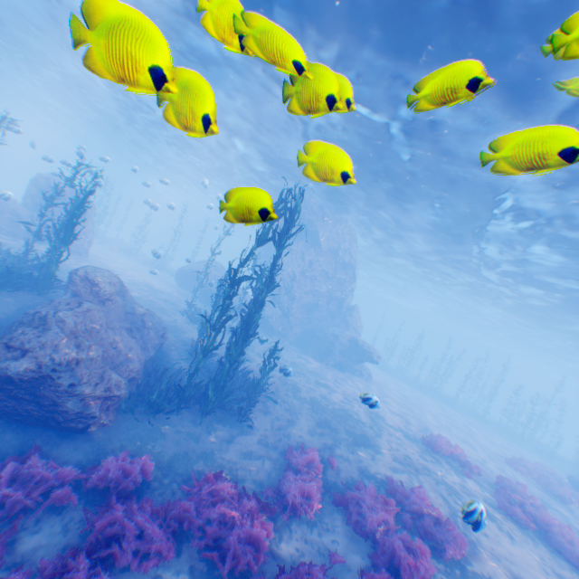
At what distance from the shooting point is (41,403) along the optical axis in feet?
22.8

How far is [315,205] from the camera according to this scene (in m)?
26.5

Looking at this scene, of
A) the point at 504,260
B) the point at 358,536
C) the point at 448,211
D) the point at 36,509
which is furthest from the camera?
the point at 504,260

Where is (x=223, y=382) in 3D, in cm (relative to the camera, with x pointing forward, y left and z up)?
(1052, 242, -337)

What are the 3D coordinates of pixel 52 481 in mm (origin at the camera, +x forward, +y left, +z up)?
(5973, 4899, -3966)

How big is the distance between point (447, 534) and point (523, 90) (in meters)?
12.8

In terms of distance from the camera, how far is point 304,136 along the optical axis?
55.3ft

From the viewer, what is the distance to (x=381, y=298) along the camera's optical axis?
7431 cm

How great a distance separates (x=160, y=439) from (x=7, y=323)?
5766 millimetres

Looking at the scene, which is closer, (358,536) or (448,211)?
(358,536)

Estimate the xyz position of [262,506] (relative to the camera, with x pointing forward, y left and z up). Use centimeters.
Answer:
(745, 69, -558)

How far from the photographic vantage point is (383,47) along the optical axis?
9.57m

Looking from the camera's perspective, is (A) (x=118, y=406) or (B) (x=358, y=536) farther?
(A) (x=118, y=406)

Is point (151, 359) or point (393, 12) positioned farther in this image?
point (151, 359)

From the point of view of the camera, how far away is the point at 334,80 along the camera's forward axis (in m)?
2.69

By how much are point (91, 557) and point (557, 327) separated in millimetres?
40528

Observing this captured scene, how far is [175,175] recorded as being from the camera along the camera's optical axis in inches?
1690

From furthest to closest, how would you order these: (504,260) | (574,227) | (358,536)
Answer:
(504,260) > (574,227) > (358,536)

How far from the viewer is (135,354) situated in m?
10.2

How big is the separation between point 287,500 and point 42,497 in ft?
18.0

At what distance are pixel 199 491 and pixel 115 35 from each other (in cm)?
820

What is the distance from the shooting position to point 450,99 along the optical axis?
220 cm

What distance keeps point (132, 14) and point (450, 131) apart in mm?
12957
